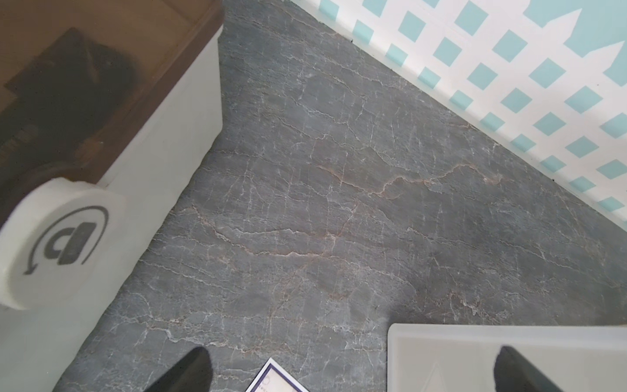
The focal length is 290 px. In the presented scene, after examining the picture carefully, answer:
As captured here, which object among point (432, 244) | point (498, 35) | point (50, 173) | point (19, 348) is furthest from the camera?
point (498, 35)

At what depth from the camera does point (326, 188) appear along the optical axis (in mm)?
323

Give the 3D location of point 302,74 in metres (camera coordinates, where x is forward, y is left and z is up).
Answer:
(0.374, 0.011, 0.143)

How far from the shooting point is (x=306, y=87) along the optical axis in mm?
367

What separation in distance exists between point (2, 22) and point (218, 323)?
21.8 centimetres

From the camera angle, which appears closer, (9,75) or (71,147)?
(9,75)

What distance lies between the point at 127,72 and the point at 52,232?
0.07 meters

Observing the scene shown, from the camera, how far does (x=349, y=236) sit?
0.31m

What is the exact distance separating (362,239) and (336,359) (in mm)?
111

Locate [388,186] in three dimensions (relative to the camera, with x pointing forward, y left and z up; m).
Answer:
(0.340, -0.090, 0.011)

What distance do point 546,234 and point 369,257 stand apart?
0.27m

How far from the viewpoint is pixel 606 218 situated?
1.310 feet

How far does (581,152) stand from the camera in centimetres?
39.5

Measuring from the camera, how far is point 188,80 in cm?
19.6

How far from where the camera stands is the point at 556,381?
146mm

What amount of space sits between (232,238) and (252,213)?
29 millimetres

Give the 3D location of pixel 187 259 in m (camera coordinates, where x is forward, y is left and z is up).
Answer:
(0.272, 0.107, -0.052)

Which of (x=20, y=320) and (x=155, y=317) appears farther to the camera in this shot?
(x=155, y=317)

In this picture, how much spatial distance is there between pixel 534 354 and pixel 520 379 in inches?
4.71

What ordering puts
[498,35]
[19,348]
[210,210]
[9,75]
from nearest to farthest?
[9,75] < [19,348] < [210,210] < [498,35]

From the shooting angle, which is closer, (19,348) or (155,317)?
(19,348)

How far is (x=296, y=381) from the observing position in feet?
0.83

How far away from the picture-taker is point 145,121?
16.6cm
